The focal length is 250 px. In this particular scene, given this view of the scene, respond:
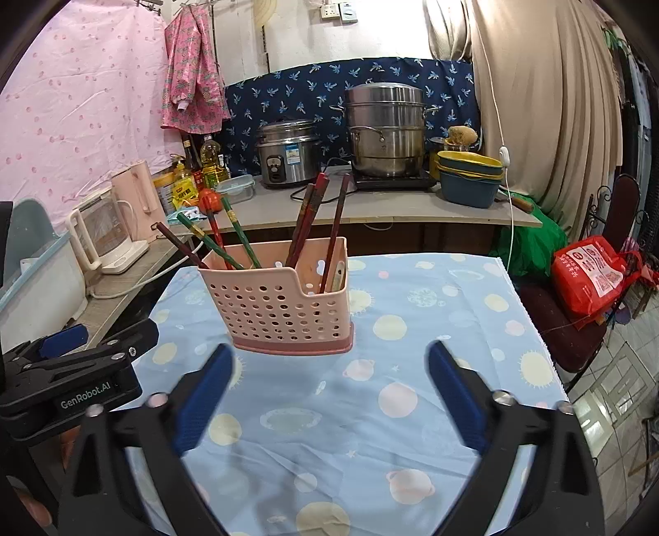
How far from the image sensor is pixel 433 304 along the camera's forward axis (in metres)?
0.396

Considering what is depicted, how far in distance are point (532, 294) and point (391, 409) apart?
834mm

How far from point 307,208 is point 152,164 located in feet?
3.414

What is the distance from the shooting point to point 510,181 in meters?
0.883

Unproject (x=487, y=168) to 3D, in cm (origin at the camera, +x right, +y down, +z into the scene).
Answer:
(43.6, -30.2, 56.8)

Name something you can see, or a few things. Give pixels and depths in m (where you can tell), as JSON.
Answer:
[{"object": "pink perforated utensil holder", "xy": [284, 307], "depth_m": 0.303}, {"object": "blue spotted tablecloth", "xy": [350, 433], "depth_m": 0.245}, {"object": "pale spoon handle", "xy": [338, 276], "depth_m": 0.328}, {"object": "red bag", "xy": [593, 272]}]

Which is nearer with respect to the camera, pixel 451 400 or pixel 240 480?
pixel 451 400

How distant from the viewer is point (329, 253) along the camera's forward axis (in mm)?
310

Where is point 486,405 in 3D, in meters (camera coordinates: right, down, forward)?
(0.049, 0.041, 0.063)

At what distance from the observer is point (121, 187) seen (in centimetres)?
50.4

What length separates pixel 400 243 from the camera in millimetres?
806

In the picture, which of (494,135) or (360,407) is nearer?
(360,407)

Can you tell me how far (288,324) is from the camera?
31.9cm

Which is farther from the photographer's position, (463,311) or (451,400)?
(463,311)

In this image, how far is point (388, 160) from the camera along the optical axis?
0.749 meters

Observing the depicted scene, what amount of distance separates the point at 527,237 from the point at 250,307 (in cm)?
88.9

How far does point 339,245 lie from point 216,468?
0.311 metres

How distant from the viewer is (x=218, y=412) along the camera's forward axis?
27.5 cm
